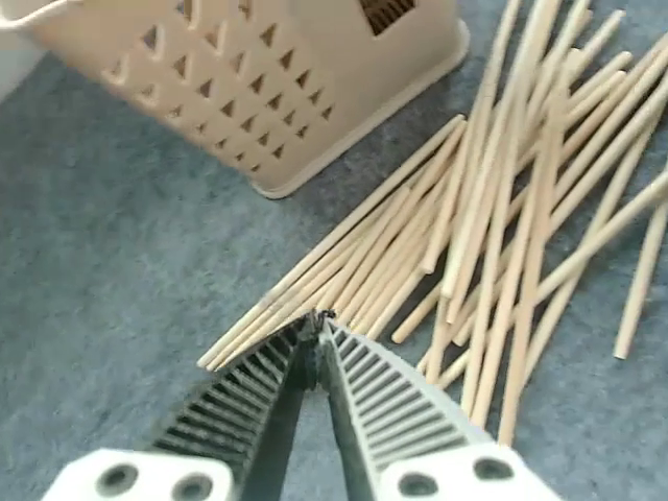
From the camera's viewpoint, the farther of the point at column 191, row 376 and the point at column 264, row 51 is the point at column 191, row 376.
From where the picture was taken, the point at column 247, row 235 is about 0.28 m away.
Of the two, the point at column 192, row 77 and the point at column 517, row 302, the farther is the point at column 517, row 302.
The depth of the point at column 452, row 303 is 0.21 m.
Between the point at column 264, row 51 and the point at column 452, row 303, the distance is 0.13 m.
